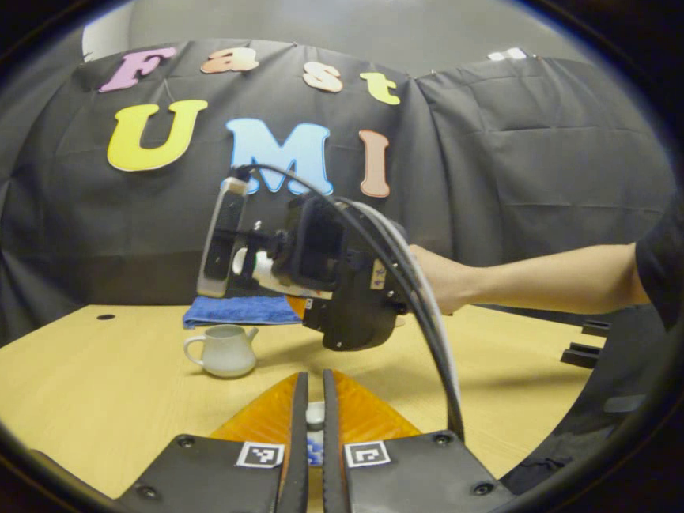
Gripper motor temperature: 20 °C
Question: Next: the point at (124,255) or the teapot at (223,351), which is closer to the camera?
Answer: the teapot at (223,351)

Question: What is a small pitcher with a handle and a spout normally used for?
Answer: It is normally used for holding and pouring liquids.

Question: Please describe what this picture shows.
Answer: The picture shows a gripper's view of a light wooden table bearing a small white pitcher and a folded blue cloth, with a person's arm holding a black device in front of a dark curtain decorated with colourful letters.

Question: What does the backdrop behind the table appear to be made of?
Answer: Black fabric

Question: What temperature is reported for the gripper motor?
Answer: The reported gripper motor temperature is 20 °C.

